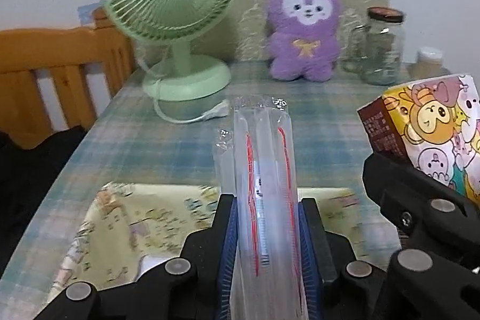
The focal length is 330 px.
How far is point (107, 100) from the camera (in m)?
0.744
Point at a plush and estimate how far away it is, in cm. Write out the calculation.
Location: (303, 14)
Opposite edges: (271, 24), (338, 24)
Span in the image = 338 − 271 = 67 px
True span ≈ 12.5 cm
Depth = focal length × true span ÷ span in the image = 330 × 12.5 ÷ 67 = 61.6 cm
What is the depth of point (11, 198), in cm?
59.0
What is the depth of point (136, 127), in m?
0.487
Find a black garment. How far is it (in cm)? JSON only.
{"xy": [1, 182], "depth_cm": 58.4}
